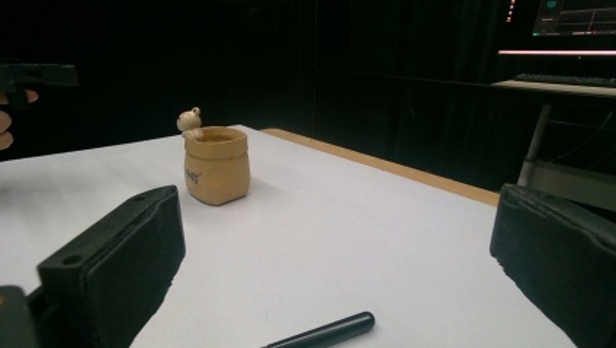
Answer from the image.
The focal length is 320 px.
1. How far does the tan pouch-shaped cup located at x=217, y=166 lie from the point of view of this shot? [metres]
0.355
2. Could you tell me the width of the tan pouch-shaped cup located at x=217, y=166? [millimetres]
74
